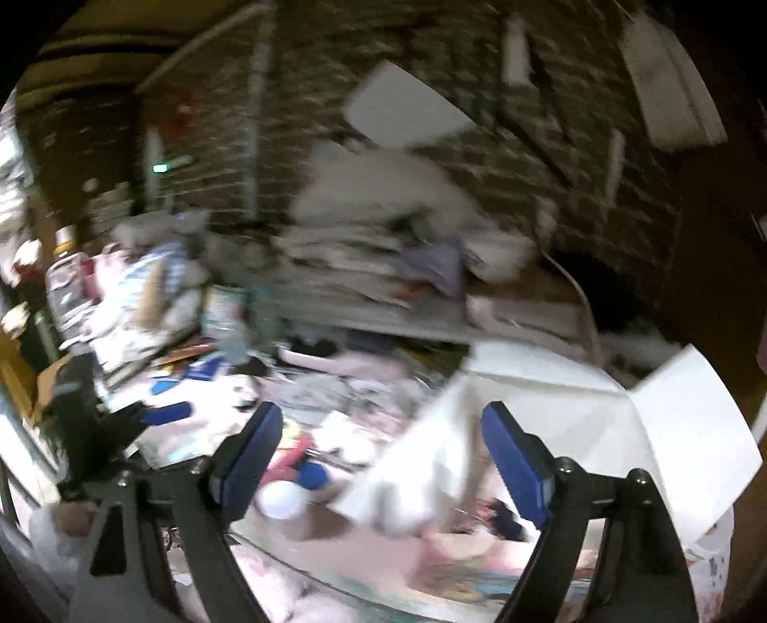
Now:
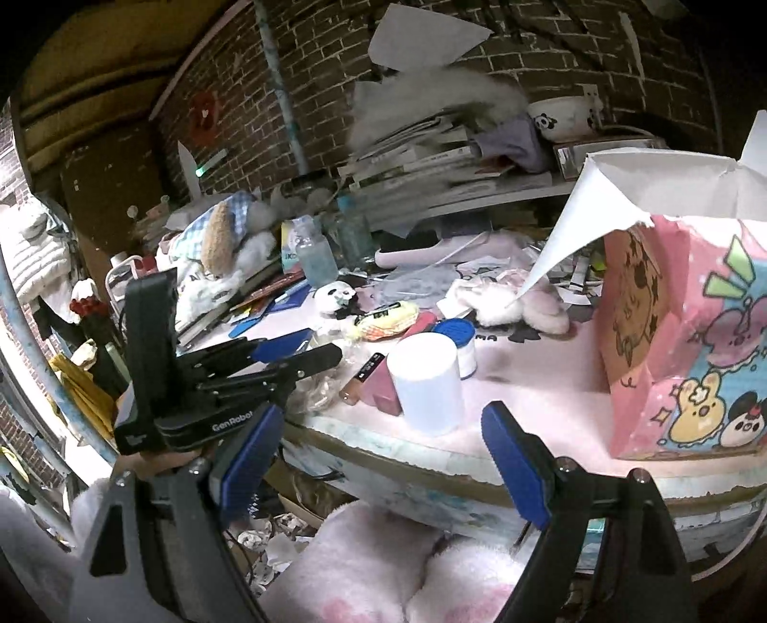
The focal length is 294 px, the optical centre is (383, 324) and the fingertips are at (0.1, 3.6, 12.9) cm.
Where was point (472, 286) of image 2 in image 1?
[344, 431]
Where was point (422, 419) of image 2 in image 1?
[282, 529]
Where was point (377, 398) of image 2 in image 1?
[254, 506]
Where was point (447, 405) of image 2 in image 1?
[297, 530]
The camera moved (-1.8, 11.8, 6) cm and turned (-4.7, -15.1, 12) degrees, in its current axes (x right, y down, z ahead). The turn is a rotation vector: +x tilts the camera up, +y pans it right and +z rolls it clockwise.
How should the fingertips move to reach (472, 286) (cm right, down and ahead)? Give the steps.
Match in image 1: (344, 431)
Lens distortion: small
With the camera's turn undone = (344, 431) rotated by (4.7, 15.1, -12) degrees = (442, 403)
Shift in y = 403 - 286 = 117 px
Pixels from centre = 403 - 324 = 79 px
Depth = (focal length * move down - pixels from centre * move ahead) / shift = (294 * 11.8 - 79 * 6) / 117 = (3469.2 - 474) / 117 = 2995.2 / 117 = 25.6 cm
Right of the camera ~ 8.1 cm
Down from the camera ~ -3.4 cm
From the fingertips = (right, down, depth) - fingertips = (8.1, -3.4, 25.6) - (0.1, 3.6, 12.9) = (8.0, -7.0, 12.7) cm
Is that point where the fingertips would close? no
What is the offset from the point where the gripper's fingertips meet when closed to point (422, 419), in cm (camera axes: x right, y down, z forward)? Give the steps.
Match in image 1: (282, 529)
Lens distortion: too large to triangulate
Depth ~ 16.5 cm
Right of the camera ~ 2.3 cm
Down from the camera ~ 5.6 cm
From the fingertips = (right, down, depth) - fingertips = (2.3, 5.6, 16.5) - (0.1, 3.6, 12.9) = (2.2, 2.0, 3.6) cm
Is that point where the fingertips would close? no
